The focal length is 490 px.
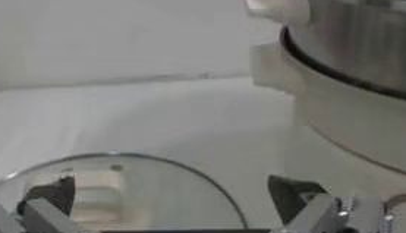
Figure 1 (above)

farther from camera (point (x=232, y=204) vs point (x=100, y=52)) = point (x=100, y=52)
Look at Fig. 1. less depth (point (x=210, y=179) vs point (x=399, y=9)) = point (x=399, y=9)
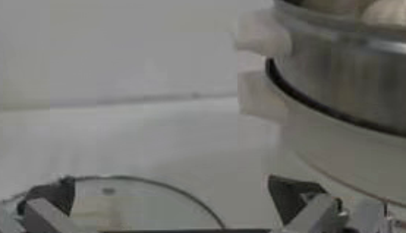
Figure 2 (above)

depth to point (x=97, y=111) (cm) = 74.3
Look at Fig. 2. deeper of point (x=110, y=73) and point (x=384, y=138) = point (x=110, y=73)
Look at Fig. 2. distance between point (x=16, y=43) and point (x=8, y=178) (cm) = 23.2
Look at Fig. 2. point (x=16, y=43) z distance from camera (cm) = 71.6
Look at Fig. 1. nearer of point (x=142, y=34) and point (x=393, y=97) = point (x=393, y=97)
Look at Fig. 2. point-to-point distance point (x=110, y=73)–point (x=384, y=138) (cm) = 49.7
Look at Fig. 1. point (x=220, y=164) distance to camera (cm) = 54.1
